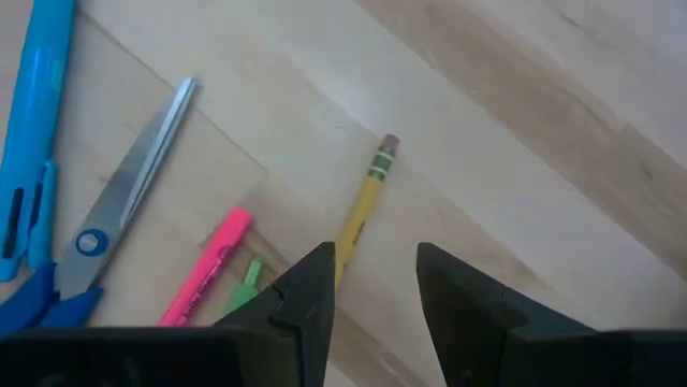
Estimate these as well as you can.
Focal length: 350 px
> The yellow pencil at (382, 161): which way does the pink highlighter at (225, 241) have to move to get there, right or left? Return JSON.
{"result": "right"}
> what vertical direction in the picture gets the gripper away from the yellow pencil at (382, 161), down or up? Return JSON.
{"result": "down"}
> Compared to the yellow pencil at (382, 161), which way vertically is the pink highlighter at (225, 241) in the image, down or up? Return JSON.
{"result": "down"}
